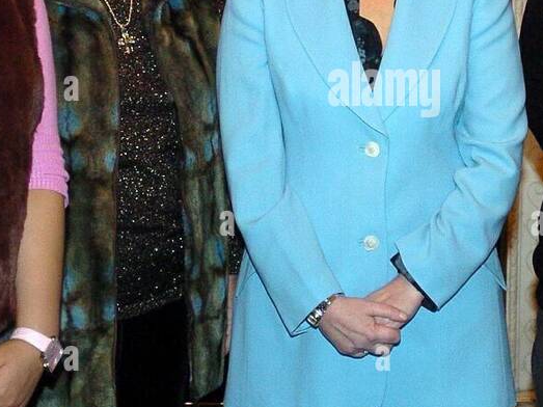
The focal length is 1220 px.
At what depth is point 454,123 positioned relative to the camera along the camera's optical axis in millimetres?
2160

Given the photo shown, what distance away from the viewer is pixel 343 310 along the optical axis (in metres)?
2.06

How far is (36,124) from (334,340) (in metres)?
0.61

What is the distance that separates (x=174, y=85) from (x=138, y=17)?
14 centimetres

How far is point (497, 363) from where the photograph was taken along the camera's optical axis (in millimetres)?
2139

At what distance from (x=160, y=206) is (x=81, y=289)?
21 centimetres

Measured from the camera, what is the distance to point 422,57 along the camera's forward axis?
2070mm

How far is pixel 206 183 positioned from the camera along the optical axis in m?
2.30

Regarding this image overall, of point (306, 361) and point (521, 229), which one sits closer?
point (306, 361)

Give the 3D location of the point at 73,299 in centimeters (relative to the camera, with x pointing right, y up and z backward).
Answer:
(-35, -17, -219)

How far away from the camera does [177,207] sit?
2.29 meters

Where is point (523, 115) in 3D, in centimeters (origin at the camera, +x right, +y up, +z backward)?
(45, 16, -215)

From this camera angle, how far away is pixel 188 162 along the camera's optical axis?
7.47ft

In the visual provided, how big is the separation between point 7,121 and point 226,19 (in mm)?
444

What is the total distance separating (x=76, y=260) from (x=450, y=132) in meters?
0.70

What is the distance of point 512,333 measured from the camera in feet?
14.1

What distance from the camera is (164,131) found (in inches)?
89.4

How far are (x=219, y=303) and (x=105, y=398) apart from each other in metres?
0.28

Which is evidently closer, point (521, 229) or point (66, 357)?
point (66, 357)

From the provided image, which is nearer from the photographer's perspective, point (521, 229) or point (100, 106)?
point (100, 106)

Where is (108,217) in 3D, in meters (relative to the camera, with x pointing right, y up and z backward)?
(-0.29, -0.02, -2.20)
